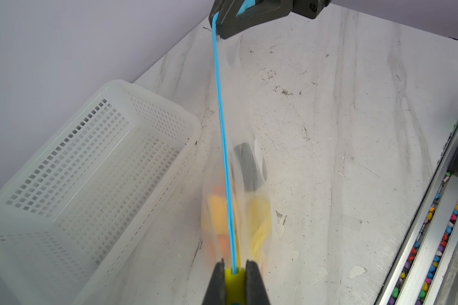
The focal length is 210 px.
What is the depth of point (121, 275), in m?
0.388
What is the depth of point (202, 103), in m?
0.539
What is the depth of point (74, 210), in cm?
45.1
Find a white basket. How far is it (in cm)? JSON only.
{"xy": [61, 226], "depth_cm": 44.0}
